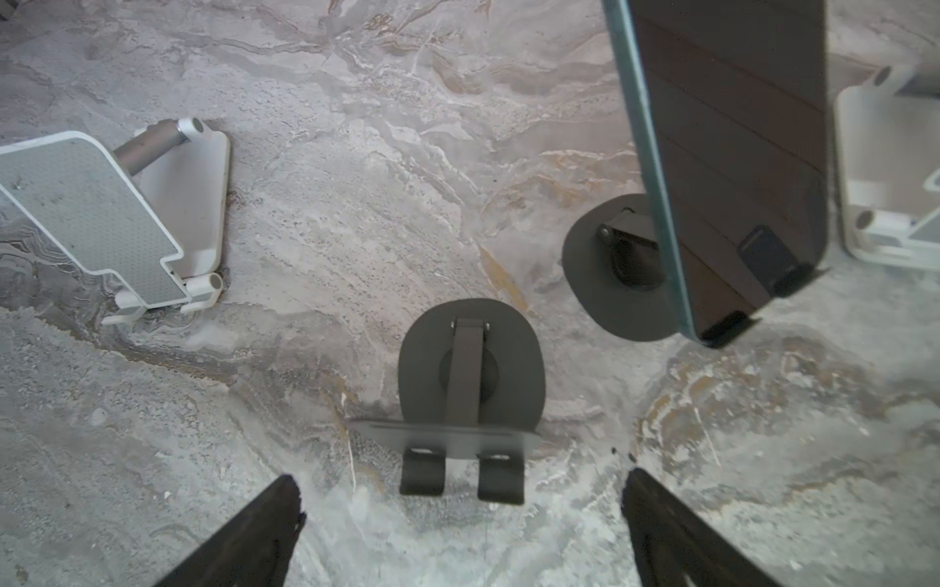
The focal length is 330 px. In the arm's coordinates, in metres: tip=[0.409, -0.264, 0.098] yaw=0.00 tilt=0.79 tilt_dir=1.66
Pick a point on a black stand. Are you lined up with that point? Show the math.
Black stand: pixel (471, 370)
Spot straight below the gripper: (472, 459)
Gap right in the image ~ 0.001 m
Gap up in the image ~ 0.040 m
Image right, in the arm's axes = (cos(yaw), sin(yaw)) = (cos(0.00), sin(0.00)) = (1.000, 0.000)
Image up, in the arm's axes = (-sin(yaw), cos(yaw)) = (0.000, 1.000)
Move = gap right * image right + gap up * image up = 0.001 * (1.000, 0.000) + 0.040 * (0.000, 1.000) = (0.001, 0.040) m
New position = tip + move = (0.409, -0.264) + (0.001, 0.040) = (0.410, -0.224) m
Distance to move = sqrt(0.001**2 + 0.040**2) = 0.040 m
Lined up (within 0.02 m)? 0.040 >= 0.02, so no
